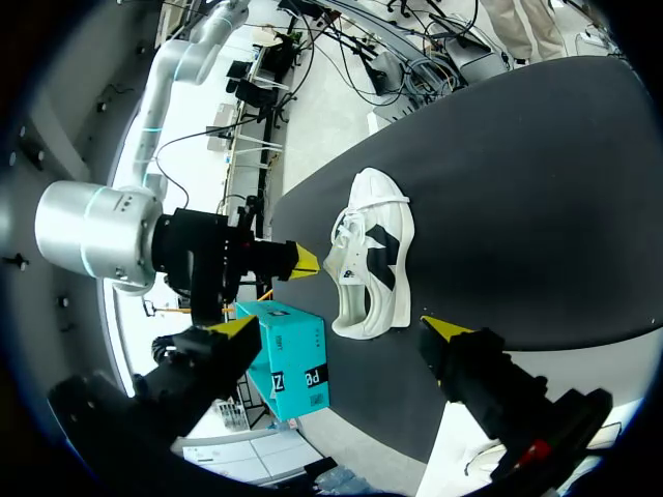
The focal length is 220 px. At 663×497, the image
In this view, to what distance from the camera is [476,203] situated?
25.5 cm

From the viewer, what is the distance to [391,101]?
936 mm

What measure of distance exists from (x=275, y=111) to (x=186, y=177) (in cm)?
181.2

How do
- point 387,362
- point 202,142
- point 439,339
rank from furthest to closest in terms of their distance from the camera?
point 202,142 → point 387,362 → point 439,339

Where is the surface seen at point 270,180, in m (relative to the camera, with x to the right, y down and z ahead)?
(-1.044, -0.998, 3.268)

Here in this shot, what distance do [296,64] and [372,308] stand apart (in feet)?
14.43

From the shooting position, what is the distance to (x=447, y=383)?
65mm

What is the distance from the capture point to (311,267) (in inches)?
10.19

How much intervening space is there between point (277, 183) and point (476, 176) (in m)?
3.06

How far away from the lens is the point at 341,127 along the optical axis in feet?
5.94

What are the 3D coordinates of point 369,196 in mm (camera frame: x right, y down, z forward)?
(53, -77, 347)

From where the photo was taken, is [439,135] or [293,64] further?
[293,64]

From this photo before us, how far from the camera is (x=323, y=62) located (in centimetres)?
220.7

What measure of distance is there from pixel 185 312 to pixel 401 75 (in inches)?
115.51

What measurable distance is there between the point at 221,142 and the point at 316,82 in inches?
72.82

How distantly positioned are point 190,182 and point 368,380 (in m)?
3.53

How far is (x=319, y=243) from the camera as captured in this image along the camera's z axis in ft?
1.89

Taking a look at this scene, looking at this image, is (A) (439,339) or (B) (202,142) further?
(B) (202,142)

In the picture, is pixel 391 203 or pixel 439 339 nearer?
pixel 439 339

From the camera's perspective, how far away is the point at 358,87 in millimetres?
1622

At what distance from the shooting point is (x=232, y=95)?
3.17 m

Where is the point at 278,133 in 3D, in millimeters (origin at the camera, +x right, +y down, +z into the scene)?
(-970, -1834, 3209)

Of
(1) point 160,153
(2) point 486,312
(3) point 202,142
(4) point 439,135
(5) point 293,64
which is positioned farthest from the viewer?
(5) point 293,64
